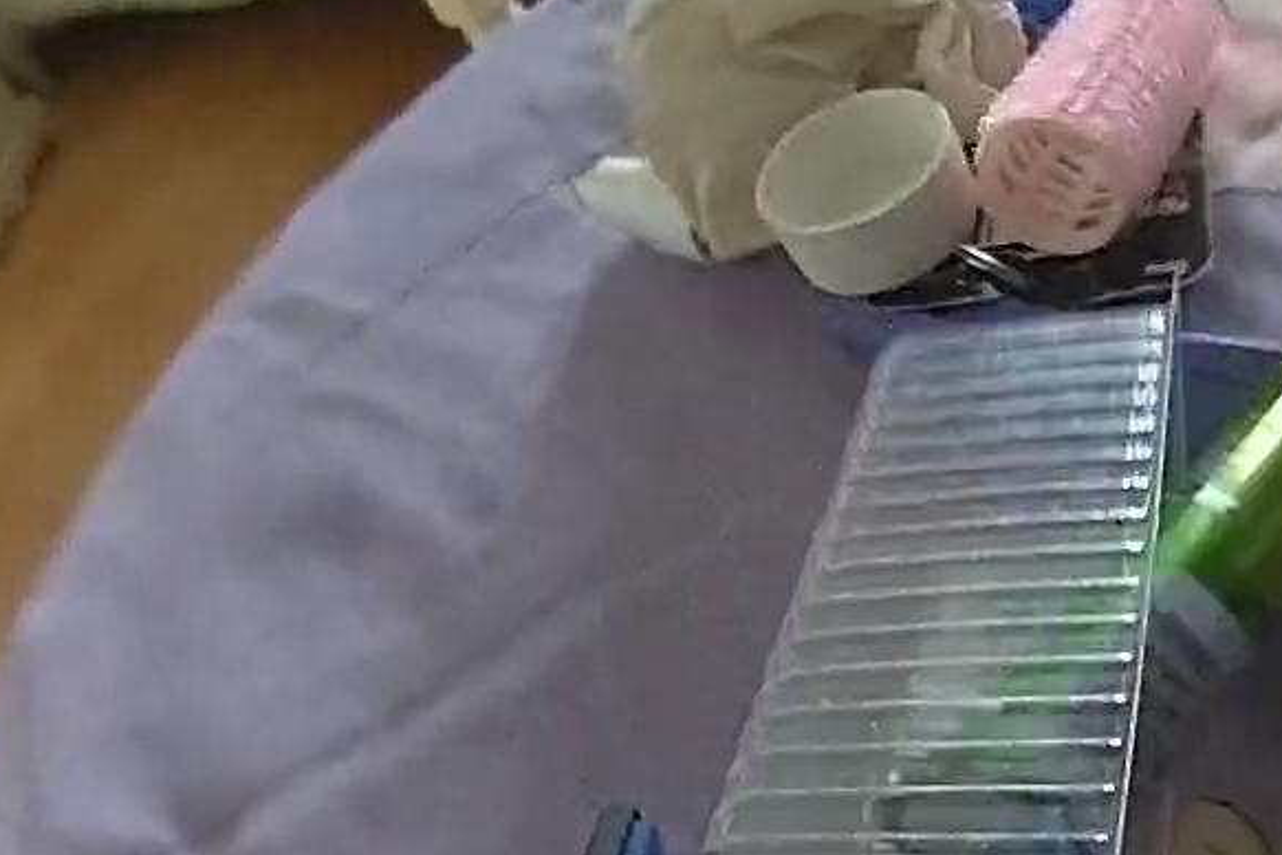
If the camera were level and pointing due south, would the white cup be toward the west or east?
[A] east
[B] west
B

Panning which way, right or left, would carry the white cup out of view before it ever reaches the centre?
[A] left
[B] right
A

